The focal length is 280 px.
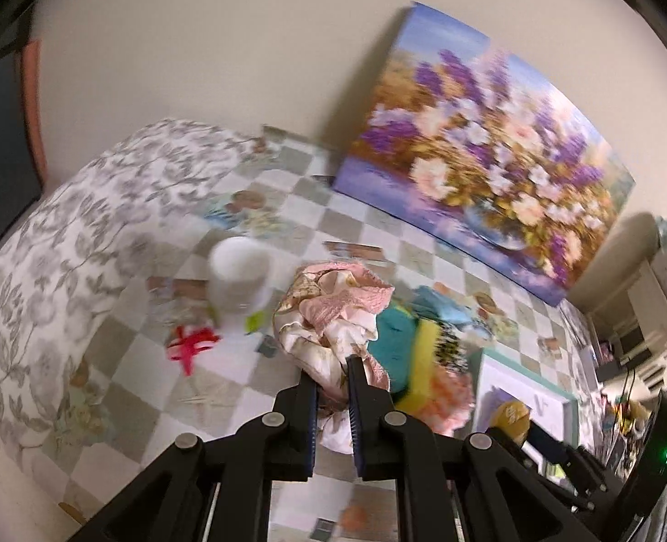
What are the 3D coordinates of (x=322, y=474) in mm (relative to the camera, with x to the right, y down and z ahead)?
(-10, 191, 213)

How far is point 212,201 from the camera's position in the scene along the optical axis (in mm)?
388

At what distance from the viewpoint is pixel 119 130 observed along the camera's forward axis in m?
0.570

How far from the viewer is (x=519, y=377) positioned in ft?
1.130

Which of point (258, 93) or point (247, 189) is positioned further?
point (258, 93)

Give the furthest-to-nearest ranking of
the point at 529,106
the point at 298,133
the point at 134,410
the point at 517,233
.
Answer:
the point at 298,133
the point at 517,233
the point at 529,106
the point at 134,410

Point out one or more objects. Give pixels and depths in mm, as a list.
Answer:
- white bottle [239, 282]: 205 mm
- pink-orange fluffy cloth [449, 396]: 238 mm
- flower painting [481, 173]: 421 mm
- red ribbon toy [191, 341]: 235 mm

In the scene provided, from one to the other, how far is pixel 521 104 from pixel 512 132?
2.30 inches

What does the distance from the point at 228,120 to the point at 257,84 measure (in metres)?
0.108

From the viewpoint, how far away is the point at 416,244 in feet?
1.524

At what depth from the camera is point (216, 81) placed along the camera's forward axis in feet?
1.557

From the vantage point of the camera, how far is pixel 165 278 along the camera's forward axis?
289mm

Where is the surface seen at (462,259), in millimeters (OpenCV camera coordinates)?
(241, -24, 485)

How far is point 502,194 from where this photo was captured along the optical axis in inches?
16.96

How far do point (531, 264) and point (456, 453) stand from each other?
0.570m

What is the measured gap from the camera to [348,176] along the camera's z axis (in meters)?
0.470

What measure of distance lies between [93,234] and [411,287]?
476 millimetres

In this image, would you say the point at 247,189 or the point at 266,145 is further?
the point at 266,145
